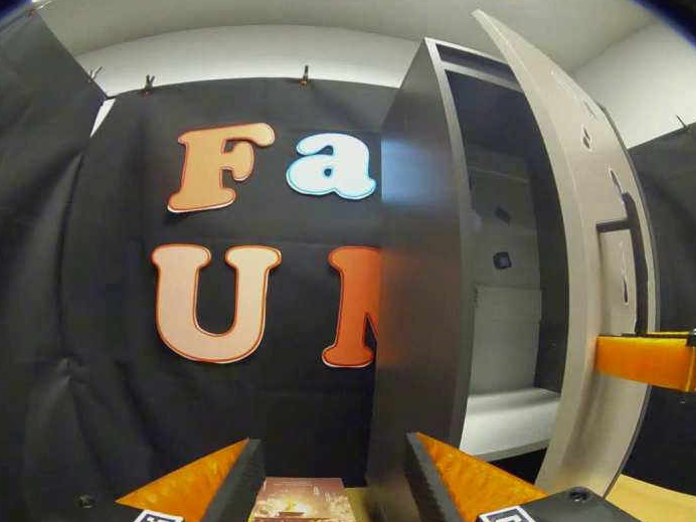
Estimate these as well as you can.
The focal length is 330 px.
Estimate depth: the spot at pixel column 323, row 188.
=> 793 mm
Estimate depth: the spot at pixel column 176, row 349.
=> 657 mm
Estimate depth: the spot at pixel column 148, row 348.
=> 661 mm
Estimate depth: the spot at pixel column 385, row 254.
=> 603 mm
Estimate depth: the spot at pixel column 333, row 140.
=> 835 mm
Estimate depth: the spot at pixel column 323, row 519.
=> 355 mm
